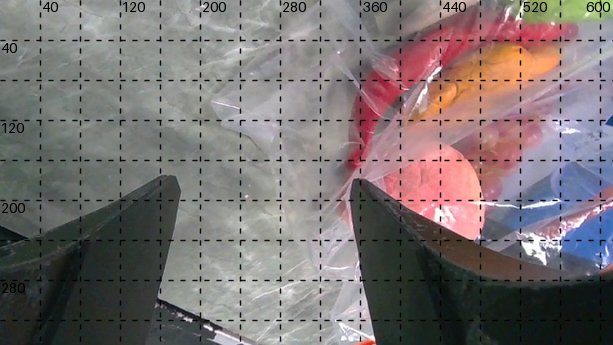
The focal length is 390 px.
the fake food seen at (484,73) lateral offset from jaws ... Right: 0.109 meters
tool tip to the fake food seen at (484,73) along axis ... 0.070 meters
